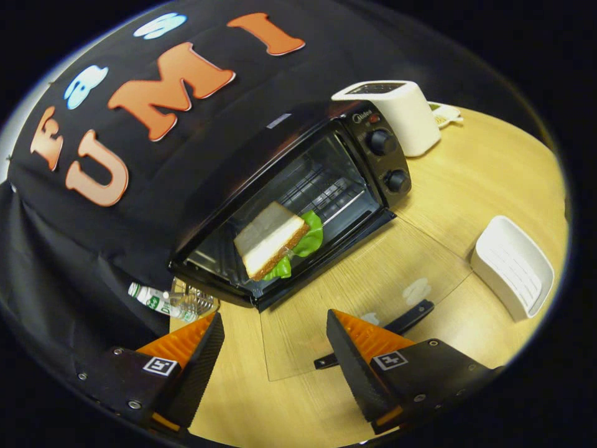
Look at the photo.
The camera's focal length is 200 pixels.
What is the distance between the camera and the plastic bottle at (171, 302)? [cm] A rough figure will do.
35 centimeters

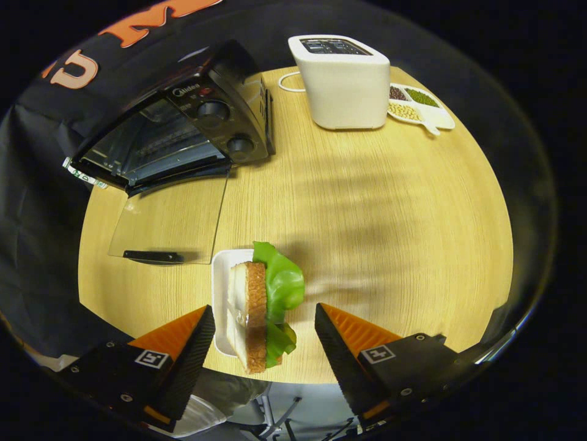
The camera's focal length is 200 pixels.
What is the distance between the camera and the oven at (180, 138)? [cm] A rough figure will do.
31 centimeters

